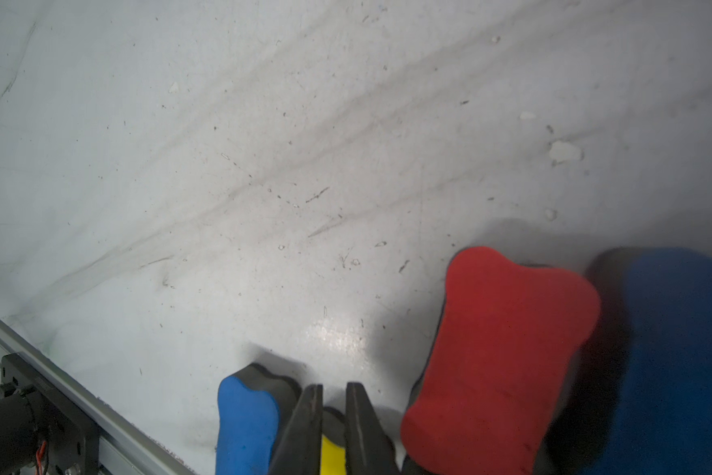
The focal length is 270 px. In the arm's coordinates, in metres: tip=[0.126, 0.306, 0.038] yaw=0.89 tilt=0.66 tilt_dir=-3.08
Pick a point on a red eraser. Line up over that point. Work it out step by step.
Red eraser: pixel (520, 315)
Where the gripper would land: (363, 368)
Gap right in the picture ≈ 0.054 m
Gap up in the picture ≈ 0.031 m
Picture right, in the arm's axes = (cos(yaw), sin(yaw)) = (cos(0.89), sin(0.89)) = (0.629, 0.777)
Picture up, in the arm's axes = (-sin(yaw), cos(yaw)) = (-0.777, 0.629)
Move = gap right × picture right + gap up × picture up = 0.054 × (0.629, 0.777) + 0.031 × (-0.777, 0.629) = (0.010, 0.061) m
New position = tip + move = (0.126, 0.306) + (0.010, 0.061) = (0.136, 0.367) m
Distance to move = √(0.010² + 0.061²) = 0.062 m
Lined up already (within 0.02 m)? 0.062 ≥ 0.02, so no
